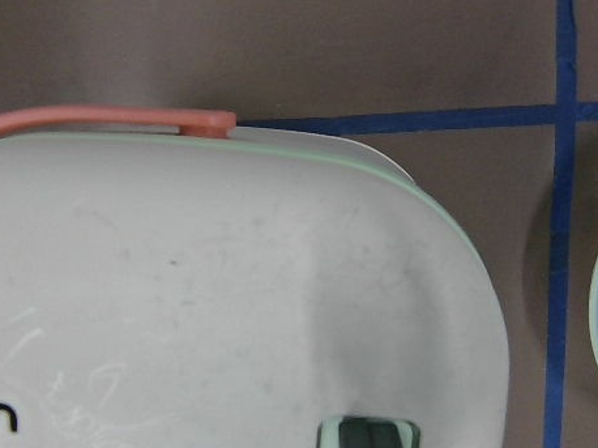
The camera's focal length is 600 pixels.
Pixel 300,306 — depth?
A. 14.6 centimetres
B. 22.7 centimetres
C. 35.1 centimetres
A
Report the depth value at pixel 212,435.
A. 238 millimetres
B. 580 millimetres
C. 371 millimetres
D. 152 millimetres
D
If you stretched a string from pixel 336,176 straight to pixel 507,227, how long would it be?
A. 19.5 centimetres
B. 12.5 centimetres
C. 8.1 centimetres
A
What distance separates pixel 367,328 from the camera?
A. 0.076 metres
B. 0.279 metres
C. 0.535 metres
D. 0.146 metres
D
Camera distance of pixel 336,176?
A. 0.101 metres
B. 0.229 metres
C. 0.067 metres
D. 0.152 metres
D
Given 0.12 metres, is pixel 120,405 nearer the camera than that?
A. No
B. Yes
A
